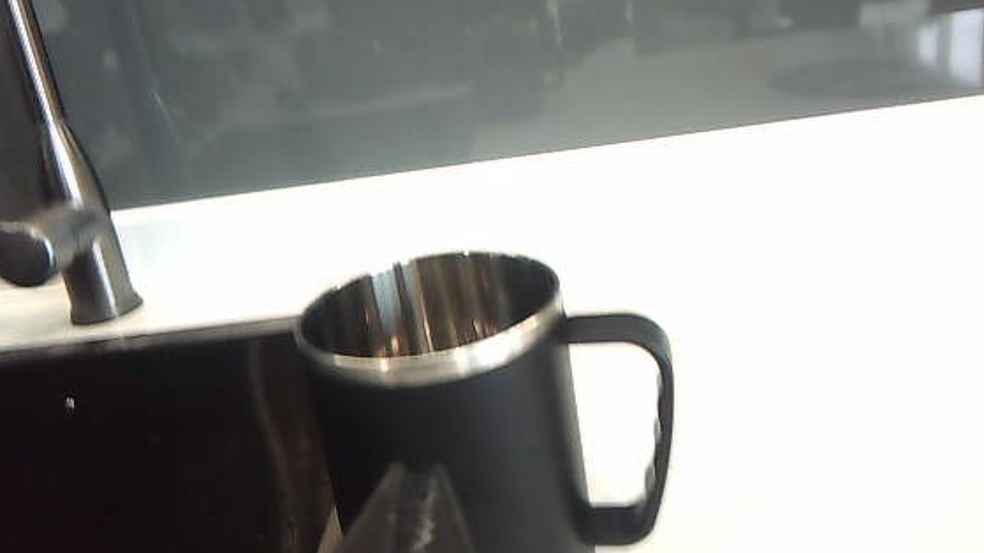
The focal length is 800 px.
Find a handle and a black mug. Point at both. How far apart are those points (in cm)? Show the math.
Handle: at (608, 525), depth ≈ 25.9 cm
Black mug: at (384, 333), depth ≈ 27.9 cm
Offset in the image plane ≈ 9.5 cm
Depth offset = 27.9 - 25.9 = 2.0 cm
Straight-line distance = sqrt(offset in the image plane^2 + depth offset^2) = sqrt(9.5^2 + 2.0^2) = 9.7 cm
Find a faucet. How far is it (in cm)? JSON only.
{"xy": [71, 240], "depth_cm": 51.4}
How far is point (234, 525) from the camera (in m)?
0.50
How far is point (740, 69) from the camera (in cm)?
60.2
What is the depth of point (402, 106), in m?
0.61
